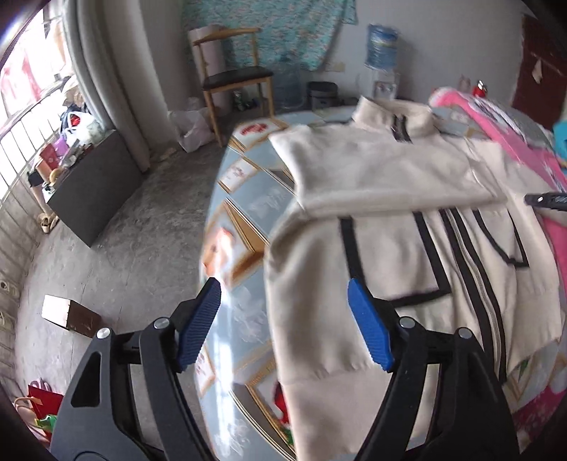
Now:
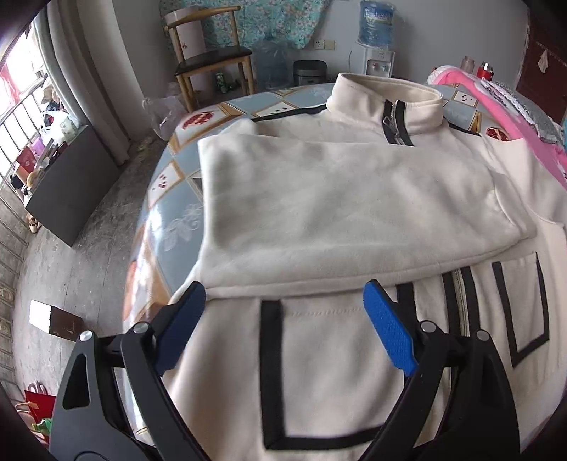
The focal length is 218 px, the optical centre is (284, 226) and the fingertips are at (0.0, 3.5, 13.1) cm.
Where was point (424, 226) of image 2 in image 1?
[425, 186]
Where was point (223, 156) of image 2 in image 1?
[296, 145]
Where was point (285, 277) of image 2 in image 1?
[353, 205]
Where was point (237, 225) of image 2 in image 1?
[318, 182]
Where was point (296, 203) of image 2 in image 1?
[348, 172]
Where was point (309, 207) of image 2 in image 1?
[356, 174]
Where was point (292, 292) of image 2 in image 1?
[358, 213]
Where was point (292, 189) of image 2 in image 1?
[342, 165]
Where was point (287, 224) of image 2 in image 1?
[346, 182]
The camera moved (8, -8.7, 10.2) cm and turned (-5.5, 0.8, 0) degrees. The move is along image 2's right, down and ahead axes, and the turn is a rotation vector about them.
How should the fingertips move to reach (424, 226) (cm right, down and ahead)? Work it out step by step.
In image 1: (425, 186)
Lens distortion: too large to triangulate
Depth ≈ 17.0 cm
Right of the camera ≈ 12.8 cm
Down from the camera ≈ 0.1 cm
Offset = (right, down, depth) - fingertips = (12.8, 0.1, 17.0) - (0.0, 3.5, 13.1) = (12.8, -3.4, 3.9) cm
Would the fingertips close on that exact spot? no
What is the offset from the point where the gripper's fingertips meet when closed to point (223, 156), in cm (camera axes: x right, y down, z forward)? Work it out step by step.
In image 1: (296, 145)
Lens distortion: small
With the camera's turn undone = (296, 145) rotated by (5.5, -0.8, 0) degrees = (293, 120)
Parallax in x = 293 - 223 = 70 px
Pixels from centre = 293 - 284 = 9 px
Depth = (focal length × move right - pixels from centre × move ahead) / parallax = (218 × 8 - 9 × 10.2) / 70 = (1744 - 91.8) / 70 = 1652.2 / 70 = 23.6 cm
Right of the camera ≈ -7.0 cm
Down from the camera ≈ -8.1 cm
Offset = (right, down, depth) - fingertips = (-7.0, -8.1, 23.6) - (0.0, 3.5, 13.1) = (-7.0, -11.6, 10.5) cm
Would the fingertips close on that exact spot? no
